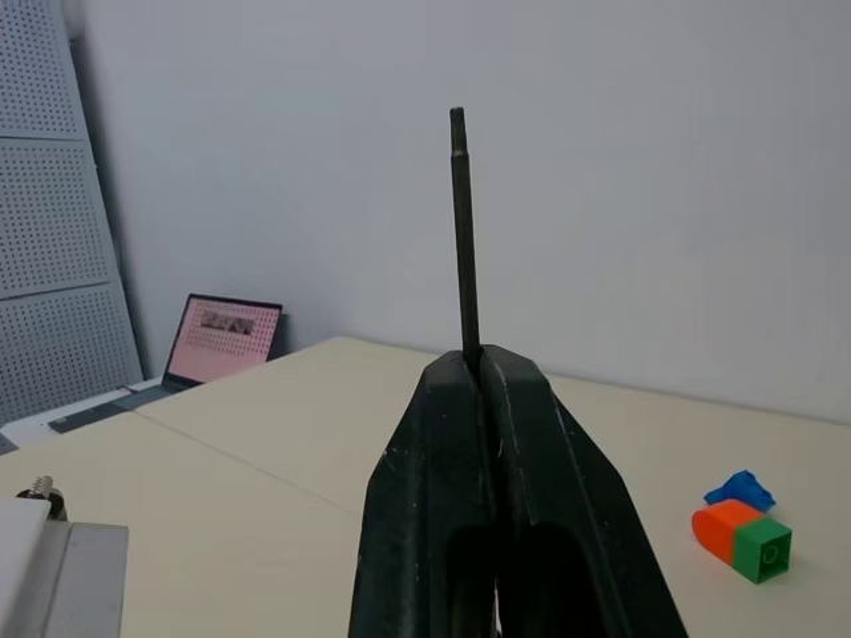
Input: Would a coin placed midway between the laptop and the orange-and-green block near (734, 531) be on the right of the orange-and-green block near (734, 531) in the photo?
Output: no
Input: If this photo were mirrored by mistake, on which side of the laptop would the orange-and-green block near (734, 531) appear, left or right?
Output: left
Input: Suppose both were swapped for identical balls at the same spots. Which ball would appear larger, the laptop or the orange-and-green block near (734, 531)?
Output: the orange-and-green block
